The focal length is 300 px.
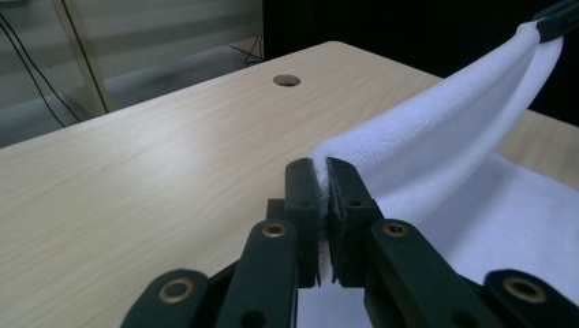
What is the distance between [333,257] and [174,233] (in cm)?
23.0

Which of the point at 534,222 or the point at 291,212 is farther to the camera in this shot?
the point at 534,222

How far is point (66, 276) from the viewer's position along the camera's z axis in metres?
0.241

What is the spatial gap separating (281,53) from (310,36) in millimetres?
214

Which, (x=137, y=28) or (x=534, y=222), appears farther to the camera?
(x=137, y=28)

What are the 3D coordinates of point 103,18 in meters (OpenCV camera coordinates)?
(-0.773, -0.604, 1.218)

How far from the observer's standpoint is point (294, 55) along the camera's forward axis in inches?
24.32

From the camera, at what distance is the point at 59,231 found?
272mm

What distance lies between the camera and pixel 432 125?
0.632 ft

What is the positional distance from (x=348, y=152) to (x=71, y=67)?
1.459 metres

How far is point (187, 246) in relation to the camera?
27.0 centimetres

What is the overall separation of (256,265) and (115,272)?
242 mm

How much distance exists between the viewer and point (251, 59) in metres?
2.178

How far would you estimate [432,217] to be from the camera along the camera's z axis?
0.307 m

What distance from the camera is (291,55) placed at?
616mm

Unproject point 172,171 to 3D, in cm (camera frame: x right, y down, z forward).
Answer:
(-13.5, 0.8, 34.1)

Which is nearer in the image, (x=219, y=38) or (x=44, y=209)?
(x=44, y=209)

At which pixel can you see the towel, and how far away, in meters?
(439,137), 0.200 meters
